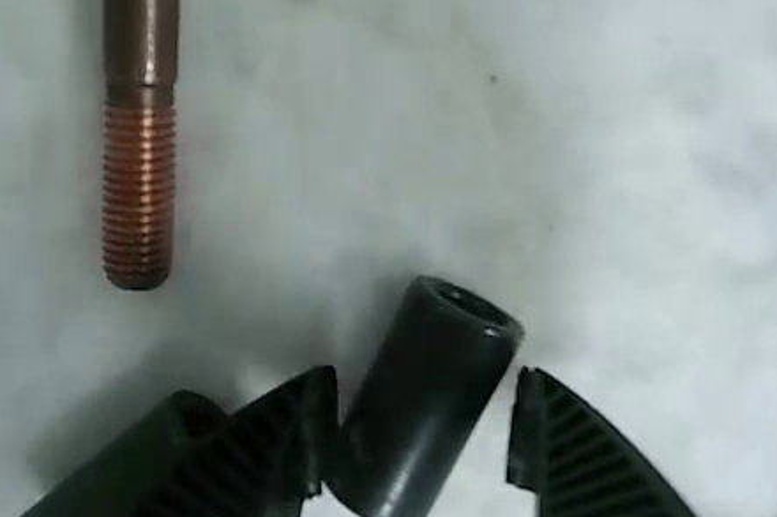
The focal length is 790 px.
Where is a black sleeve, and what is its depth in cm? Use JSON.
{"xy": [422, 403], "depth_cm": 10.8}
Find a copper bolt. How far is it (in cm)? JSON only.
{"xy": [138, 69], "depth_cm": 10.0}
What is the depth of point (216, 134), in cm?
10.8
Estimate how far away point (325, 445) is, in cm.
11.5
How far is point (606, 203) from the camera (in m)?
0.113
